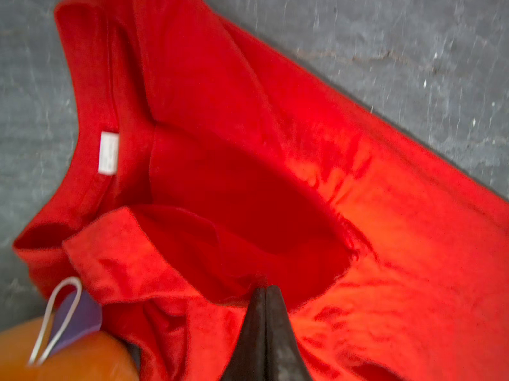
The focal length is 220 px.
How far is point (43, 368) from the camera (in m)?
0.12
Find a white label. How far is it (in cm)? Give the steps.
Pixel: (109, 143)
Endpoints: (107, 174), (110, 132)
Apparent span = sqrt((110 - 107)^2 + (174 - 132)^2) = 42 px
Actual span ≈ 2.8 cm
Distance from the camera = focal length * actual span / apparent span = 220 * 2.8 / 42 = 14.7 cm
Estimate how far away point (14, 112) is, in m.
0.14
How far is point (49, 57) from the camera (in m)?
0.14
